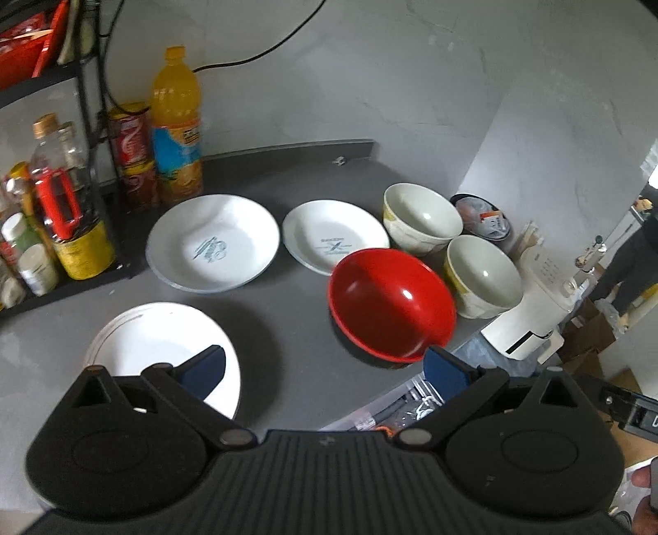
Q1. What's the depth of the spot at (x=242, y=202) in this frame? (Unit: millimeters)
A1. 482 mm.

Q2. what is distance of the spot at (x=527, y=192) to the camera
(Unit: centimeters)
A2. 86 cm.

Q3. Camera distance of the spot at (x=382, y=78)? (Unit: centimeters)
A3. 57 cm.

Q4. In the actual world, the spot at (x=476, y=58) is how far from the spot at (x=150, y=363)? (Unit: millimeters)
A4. 982 mm.

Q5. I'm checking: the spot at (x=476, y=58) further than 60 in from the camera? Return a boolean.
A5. False

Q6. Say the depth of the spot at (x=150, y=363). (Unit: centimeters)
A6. 32 cm.

